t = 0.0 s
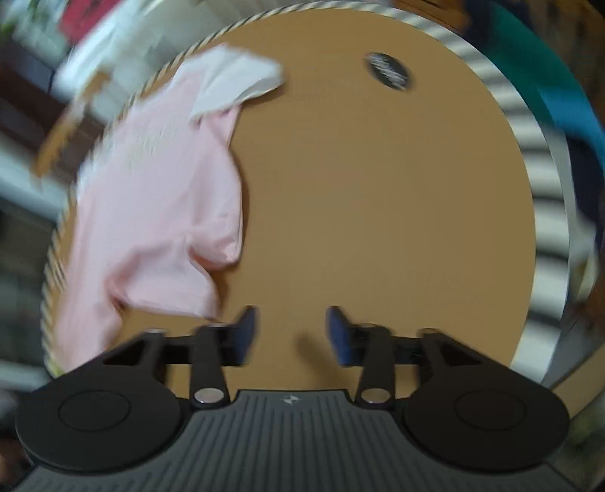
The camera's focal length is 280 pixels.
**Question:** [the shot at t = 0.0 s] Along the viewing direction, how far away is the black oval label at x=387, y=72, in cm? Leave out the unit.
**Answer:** 26.5

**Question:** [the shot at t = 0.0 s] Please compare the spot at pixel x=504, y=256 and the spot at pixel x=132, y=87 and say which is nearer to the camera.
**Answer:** spot at pixel x=504, y=256

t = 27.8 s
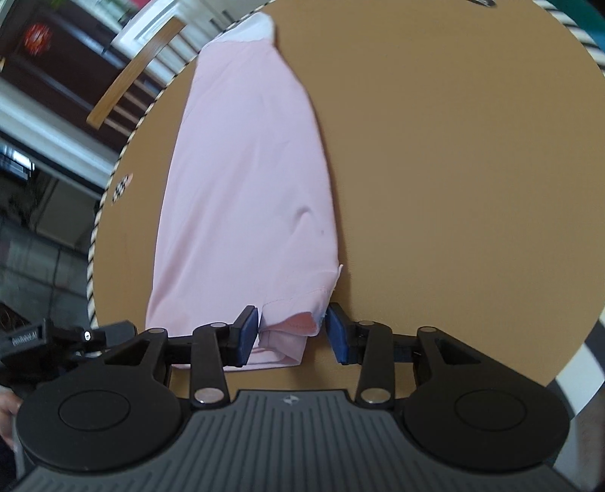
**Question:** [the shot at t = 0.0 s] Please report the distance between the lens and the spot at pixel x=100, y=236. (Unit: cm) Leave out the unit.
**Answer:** 40.1

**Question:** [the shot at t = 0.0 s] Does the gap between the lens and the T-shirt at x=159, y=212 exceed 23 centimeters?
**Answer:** yes

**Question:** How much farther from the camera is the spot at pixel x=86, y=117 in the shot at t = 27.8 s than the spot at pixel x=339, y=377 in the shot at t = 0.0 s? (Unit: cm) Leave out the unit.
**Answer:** 127.9

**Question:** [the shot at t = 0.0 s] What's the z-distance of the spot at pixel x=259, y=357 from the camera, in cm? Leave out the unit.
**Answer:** 22.5

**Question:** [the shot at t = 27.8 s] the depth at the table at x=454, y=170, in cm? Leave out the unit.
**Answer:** 18.8

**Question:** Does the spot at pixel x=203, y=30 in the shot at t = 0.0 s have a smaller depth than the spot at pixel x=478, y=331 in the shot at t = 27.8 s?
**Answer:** no

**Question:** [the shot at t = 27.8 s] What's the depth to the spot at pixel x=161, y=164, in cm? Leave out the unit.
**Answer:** 43.2

